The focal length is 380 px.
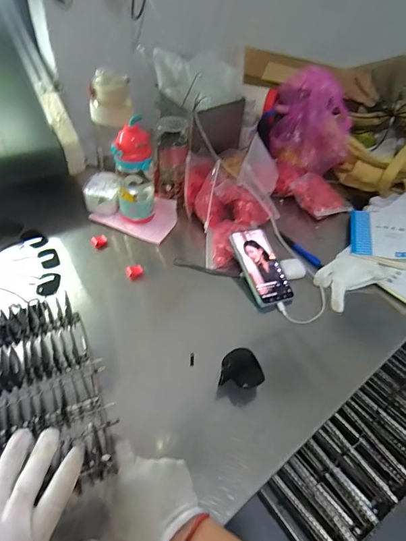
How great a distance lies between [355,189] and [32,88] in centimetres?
80.1

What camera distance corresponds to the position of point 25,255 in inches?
28.95

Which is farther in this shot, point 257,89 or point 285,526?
point 285,526

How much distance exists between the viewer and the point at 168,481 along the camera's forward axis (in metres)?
0.40

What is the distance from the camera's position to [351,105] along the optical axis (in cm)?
95.9

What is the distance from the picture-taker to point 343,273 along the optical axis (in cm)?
74.0

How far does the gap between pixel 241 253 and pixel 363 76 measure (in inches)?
23.67

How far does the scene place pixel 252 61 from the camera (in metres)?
0.95

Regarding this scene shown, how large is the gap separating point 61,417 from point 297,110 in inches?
33.52

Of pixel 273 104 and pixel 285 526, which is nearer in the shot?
pixel 273 104

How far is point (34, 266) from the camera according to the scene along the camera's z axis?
732mm

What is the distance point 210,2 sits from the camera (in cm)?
100.0

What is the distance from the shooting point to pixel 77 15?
85.4 cm

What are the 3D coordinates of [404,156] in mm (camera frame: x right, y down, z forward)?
(459, -258, 858)

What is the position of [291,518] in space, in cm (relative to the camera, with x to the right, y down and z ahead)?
(25.8, 72.8, 110.7)

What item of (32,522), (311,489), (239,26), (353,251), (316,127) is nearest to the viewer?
(32,522)

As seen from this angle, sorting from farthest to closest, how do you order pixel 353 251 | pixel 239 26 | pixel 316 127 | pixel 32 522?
pixel 239 26, pixel 316 127, pixel 353 251, pixel 32 522

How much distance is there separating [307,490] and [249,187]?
83.7cm

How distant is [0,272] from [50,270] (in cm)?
8.7

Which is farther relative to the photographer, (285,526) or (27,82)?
(285,526)

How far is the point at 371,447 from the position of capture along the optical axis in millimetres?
1039

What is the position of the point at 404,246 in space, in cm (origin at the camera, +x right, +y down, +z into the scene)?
(40.9, -4.9, 76.6)

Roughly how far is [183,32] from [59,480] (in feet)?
3.48
